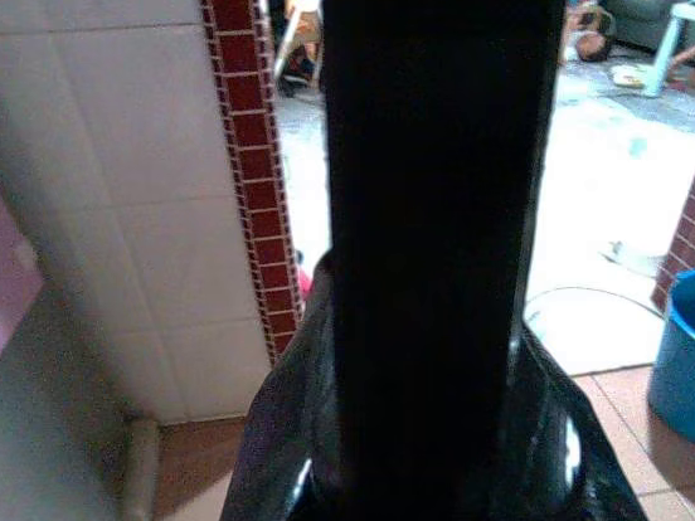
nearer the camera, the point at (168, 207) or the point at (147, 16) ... The point at (147, 16)
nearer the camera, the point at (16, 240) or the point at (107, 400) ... The point at (16, 240)
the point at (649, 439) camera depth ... 37 inches
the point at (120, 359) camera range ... 37 inches
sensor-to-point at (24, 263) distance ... 26 inches
